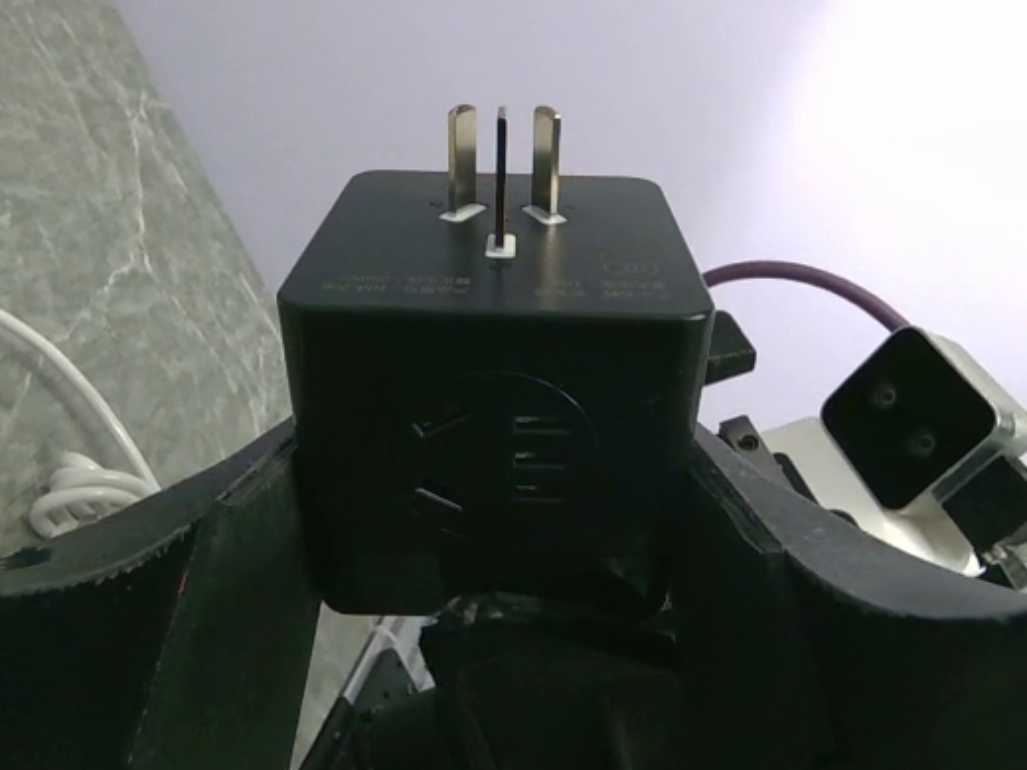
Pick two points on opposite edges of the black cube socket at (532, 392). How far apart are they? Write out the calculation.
Actual size: about 5.6 cm
Opposite edges: (293, 392), (698, 392)
Apparent size = 698 - 293 = 405 px
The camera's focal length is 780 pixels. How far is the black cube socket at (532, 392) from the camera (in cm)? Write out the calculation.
Distance = focal length * actual size / apparent size = 780 * 5.6 / 405 = 10.8 cm
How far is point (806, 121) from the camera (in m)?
0.718
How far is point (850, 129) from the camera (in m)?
0.717
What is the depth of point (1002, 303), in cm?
73.1
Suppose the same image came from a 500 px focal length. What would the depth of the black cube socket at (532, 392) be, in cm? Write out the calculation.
Distance = focal length * actual size / apparent size = 500 * 5.6 / 405 = 6.9 cm
